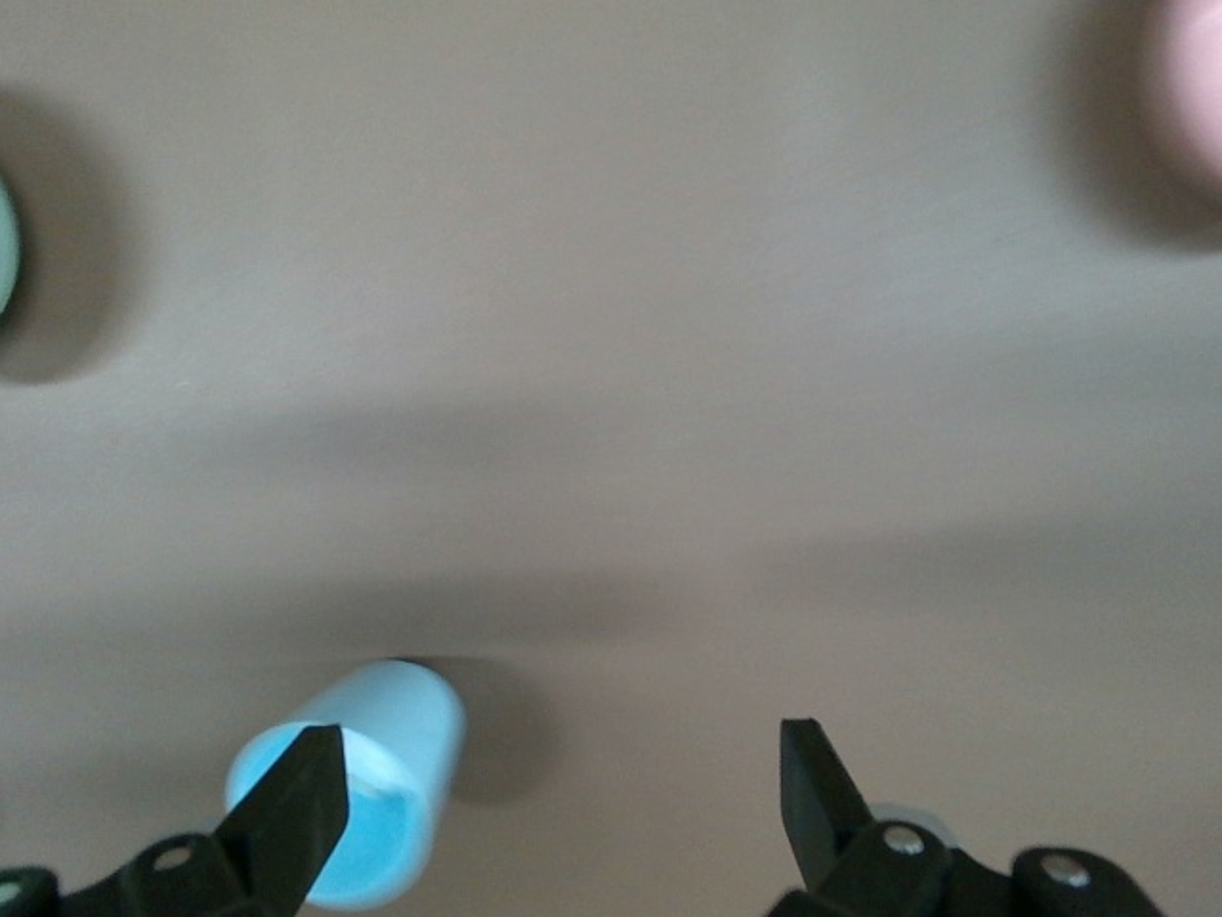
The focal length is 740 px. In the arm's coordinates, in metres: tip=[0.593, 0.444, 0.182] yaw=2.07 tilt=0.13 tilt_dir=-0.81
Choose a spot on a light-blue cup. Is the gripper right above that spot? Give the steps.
Light-blue cup: at (396, 707)
Spot straight below the gripper: (635, 534)
Error right in the image ≈ -0.100 m
Error up in the image ≈ -0.068 m
Image right, in the arm's axes = (cos(yaw), sin(yaw)) = (cos(2.07), sin(2.07)) = (-0.479, 0.878)
Image up, in the arm's axes = (-sin(yaw), cos(yaw)) = (-0.878, -0.479)
Move = error right × image right + error up × image up = -0.100 × (-0.479, 0.878) + (-0.068) × (-0.878, -0.479) = (0.108, -0.055) m
Goal = tip + move = (0.593, 0.444) + (0.108, -0.055) = (0.701, 0.389) m
Length of the move = √(0.108² + (-0.055)²) = 0.121 m
Lined up (within 0.02 m)? 0.121 ≥ 0.02, so no
